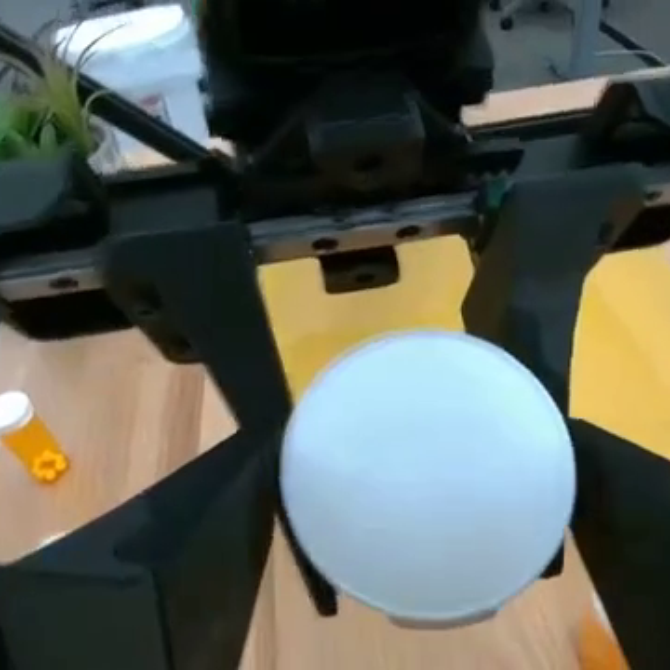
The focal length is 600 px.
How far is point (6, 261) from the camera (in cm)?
13.0
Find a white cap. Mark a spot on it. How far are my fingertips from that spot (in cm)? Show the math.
Where the fingertips would meet: at (417, 441), depth ~ 10.9 cm
White cap: at (427, 456), depth ~ 9.4 cm
Ahead = object depth - fingertip depth = 9.4 - 10.9 = -1.5 cm
Right of the fingertips ~ 0.0 cm
Down from the fingertips ~ 0.0 cm
Distance = sqrt(ahead**2 + right**2 + down**2) = sqrt((-1.5)**2 + 0.0**2 + 0.0**2) = 1.5 cm
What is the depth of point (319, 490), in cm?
9.4
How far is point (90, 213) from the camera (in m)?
0.117
